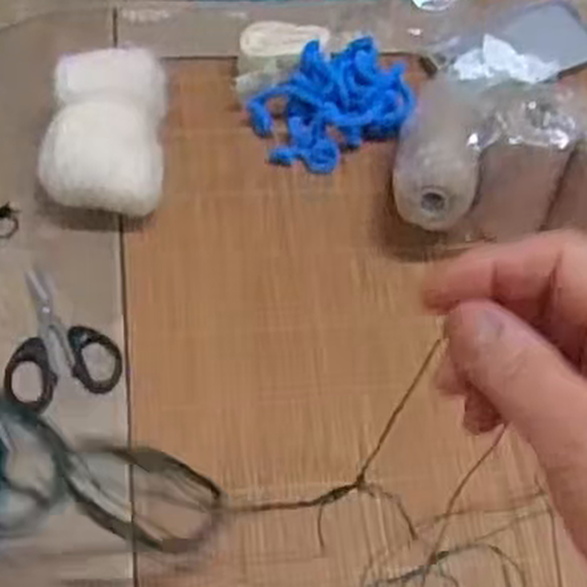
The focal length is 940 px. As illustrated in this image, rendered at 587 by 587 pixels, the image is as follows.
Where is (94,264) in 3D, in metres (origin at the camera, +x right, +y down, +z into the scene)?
(-0.144, -0.020, 0.682)

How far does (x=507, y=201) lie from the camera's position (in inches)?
26.08

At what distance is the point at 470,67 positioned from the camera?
2.589 ft

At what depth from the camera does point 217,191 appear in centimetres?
73.5

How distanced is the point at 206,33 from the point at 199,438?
39.7 centimetres

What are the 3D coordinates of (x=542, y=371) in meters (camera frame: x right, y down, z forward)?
(0.069, 0.022, 0.262)

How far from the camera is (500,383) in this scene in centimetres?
26.6

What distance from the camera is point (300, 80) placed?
759 millimetres

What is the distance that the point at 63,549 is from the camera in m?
0.560

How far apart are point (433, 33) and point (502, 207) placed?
23.1 cm

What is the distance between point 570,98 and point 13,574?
48.2cm

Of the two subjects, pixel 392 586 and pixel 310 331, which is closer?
pixel 392 586

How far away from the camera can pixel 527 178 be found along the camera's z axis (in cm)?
65.8

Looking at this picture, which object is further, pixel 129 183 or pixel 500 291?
pixel 129 183

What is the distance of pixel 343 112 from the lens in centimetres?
75.7

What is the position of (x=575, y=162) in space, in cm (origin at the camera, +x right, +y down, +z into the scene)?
(19.0, -8.7, 65.5)

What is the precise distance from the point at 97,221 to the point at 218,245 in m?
0.091

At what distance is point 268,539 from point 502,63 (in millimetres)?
447

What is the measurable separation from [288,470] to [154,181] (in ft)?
0.769

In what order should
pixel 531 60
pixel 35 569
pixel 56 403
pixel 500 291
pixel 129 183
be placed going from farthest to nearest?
pixel 531 60
pixel 129 183
pixel 56 403
pixel 35 569
pixel 500 291

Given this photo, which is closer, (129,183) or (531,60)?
(129,183)

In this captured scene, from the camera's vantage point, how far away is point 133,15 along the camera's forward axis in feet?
2.797

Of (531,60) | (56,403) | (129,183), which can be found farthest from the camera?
(531,60)
